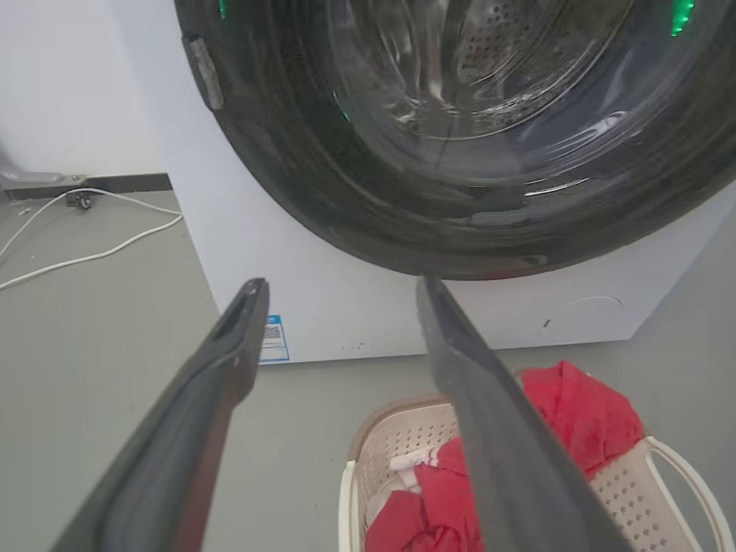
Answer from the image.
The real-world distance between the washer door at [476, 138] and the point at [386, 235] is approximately 13.0 cm.
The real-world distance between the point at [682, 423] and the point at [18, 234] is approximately 142.6 cm.
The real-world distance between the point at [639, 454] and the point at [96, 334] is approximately 82.4 cm.
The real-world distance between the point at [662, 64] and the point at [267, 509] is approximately 61.8 cm.
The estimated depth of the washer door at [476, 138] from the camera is 36.9 cm.
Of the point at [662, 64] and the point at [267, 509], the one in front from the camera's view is the point at [662, 64].
